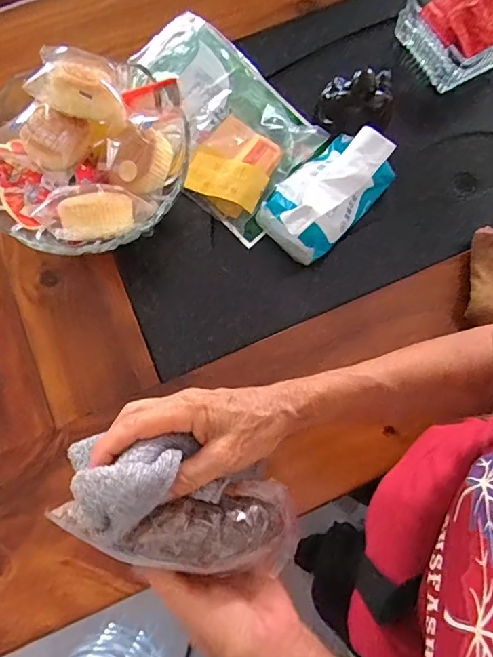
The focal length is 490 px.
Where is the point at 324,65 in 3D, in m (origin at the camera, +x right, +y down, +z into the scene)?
(0.115, -0.389, 0.690)

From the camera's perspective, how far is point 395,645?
41.7 centimetres

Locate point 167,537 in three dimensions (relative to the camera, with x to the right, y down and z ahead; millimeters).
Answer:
(-52, 135, 327)

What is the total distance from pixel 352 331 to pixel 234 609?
1.029 ft

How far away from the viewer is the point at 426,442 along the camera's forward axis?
1.581ft

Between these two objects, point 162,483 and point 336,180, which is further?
point 336,180

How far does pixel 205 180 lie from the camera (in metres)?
0.58

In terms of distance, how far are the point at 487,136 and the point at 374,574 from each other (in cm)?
55.2

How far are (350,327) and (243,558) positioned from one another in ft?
0.97

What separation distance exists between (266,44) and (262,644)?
0.72 metres

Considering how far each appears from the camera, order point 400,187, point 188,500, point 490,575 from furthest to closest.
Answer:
point 400,187
point 188,500
point 490,575

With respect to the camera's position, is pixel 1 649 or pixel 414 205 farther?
pixel 414 205

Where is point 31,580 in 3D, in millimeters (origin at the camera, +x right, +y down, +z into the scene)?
(-221, 257, 521)

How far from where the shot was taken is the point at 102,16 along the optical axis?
26.34 inches

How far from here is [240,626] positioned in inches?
13.50

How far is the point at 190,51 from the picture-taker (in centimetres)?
59.5

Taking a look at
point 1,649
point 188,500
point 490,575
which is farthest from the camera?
point 1,649

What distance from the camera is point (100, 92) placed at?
0.47m

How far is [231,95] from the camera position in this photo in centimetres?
59.5

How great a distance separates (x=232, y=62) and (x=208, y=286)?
0.30 metres

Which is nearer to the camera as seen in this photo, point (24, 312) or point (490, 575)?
point (490, 575)

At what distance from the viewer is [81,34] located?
67.1 centimetres

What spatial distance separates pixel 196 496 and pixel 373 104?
47.9cm
